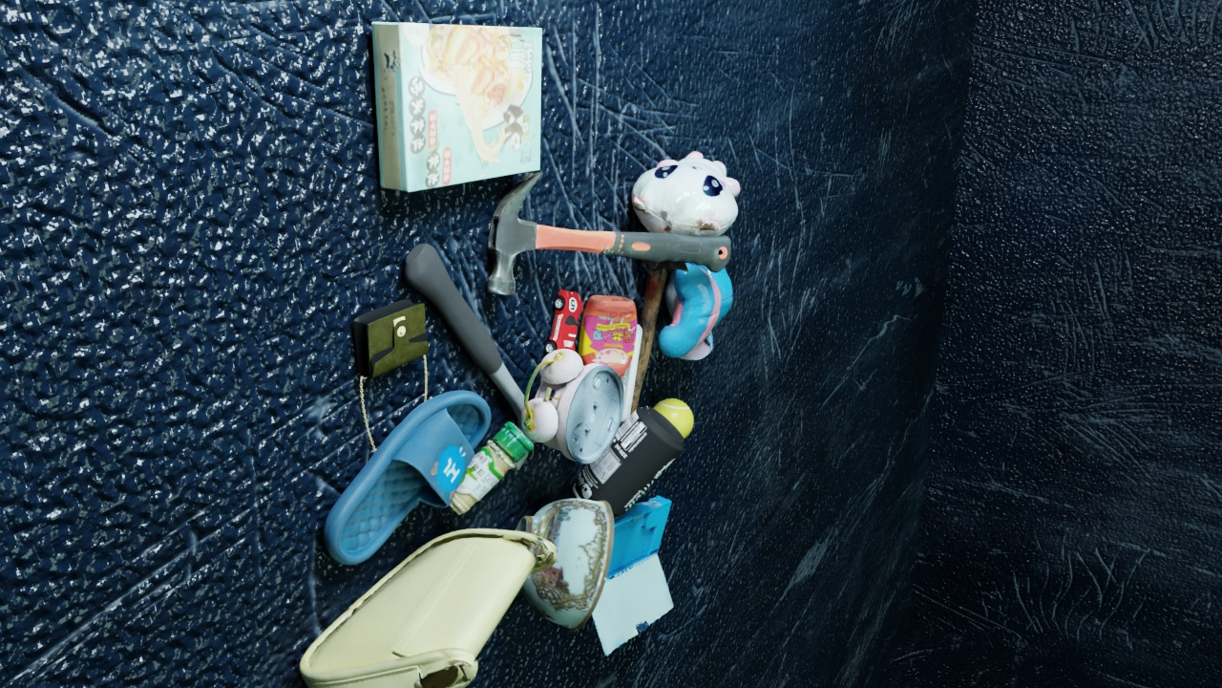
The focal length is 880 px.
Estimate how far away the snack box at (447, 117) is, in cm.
83.3
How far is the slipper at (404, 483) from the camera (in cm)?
85.7
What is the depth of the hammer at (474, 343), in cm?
94.4
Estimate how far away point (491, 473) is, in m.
0.93
